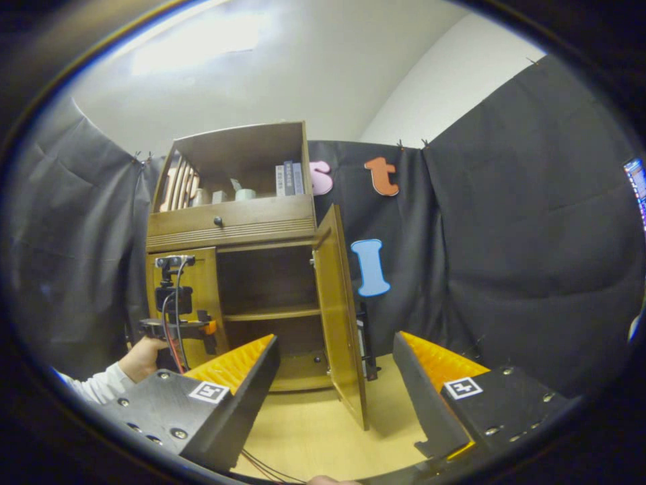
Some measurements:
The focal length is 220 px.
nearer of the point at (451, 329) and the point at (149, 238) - the point at (149, 238)
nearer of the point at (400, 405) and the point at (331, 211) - the point at (331, 211)
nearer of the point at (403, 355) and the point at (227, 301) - the point at (403, 355)
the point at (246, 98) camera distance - 72.7 inches
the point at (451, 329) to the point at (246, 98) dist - 120.9 inches
